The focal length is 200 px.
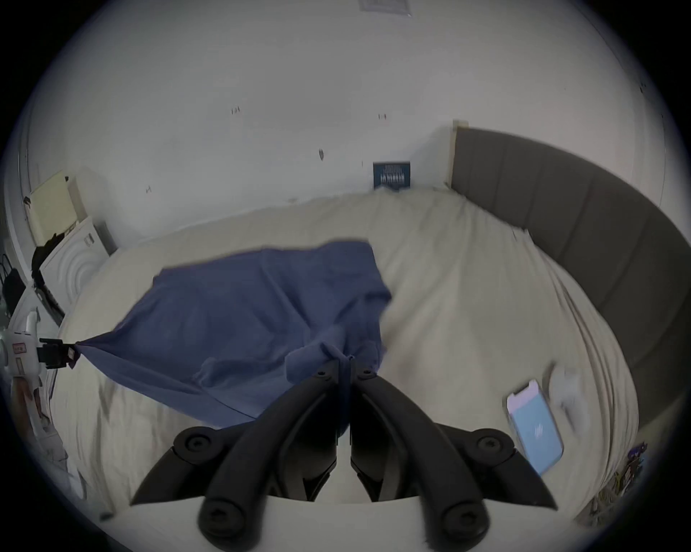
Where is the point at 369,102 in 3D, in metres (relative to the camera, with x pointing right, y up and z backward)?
(0.097, 0.724, -0.645)

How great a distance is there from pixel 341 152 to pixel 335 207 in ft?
1.019

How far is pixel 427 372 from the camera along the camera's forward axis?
0.794 ft

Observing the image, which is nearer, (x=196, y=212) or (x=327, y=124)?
(x=327, y=124)

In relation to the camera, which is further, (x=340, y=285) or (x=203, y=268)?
(x=203, y=268)

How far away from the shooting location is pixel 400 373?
246mm

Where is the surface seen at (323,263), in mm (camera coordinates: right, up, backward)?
(-45, 26, -405)

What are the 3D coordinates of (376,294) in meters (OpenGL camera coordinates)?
(0.051, -0.031, -0.337)

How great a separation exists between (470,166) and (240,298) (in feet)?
2.842

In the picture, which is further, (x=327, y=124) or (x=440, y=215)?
(x=327, y=124)

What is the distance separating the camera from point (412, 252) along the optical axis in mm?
430

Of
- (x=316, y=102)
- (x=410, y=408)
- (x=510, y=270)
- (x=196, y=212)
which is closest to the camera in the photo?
(x=410, y=408)

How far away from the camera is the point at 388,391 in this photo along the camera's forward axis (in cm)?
7.5

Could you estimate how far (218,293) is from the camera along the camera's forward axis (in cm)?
36.3

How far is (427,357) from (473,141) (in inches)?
30.94

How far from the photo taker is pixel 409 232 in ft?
1.652

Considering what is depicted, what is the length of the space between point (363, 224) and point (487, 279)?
14.02 inches

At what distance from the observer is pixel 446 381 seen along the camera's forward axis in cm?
22.8

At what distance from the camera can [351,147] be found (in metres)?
0.771

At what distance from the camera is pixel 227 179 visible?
78.7cm

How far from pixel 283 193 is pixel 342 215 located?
1.367ft

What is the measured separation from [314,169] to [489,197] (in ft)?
2.343

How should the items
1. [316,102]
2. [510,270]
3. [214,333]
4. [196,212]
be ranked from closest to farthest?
[214,333], [510,270], [316,102], [196,212]
